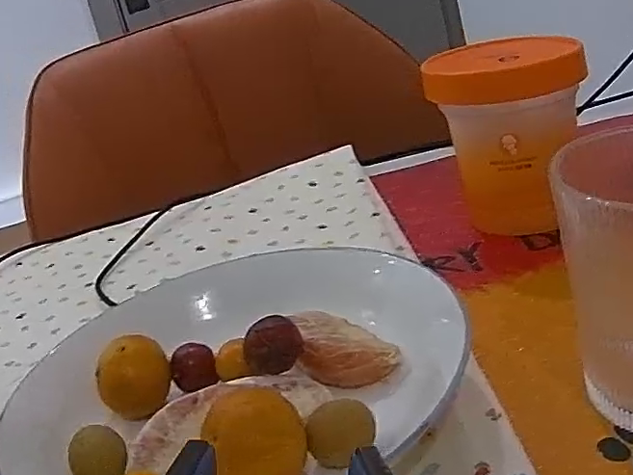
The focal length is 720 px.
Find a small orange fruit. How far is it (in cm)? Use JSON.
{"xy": [132, 366], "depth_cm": 31.5}
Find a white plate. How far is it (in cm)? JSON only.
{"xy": [394, 297], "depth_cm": 32.2}
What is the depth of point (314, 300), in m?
0.355
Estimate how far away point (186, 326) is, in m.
0.366
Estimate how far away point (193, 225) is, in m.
0.559
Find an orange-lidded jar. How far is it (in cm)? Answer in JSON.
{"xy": [507, 96], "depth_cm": 36.6}
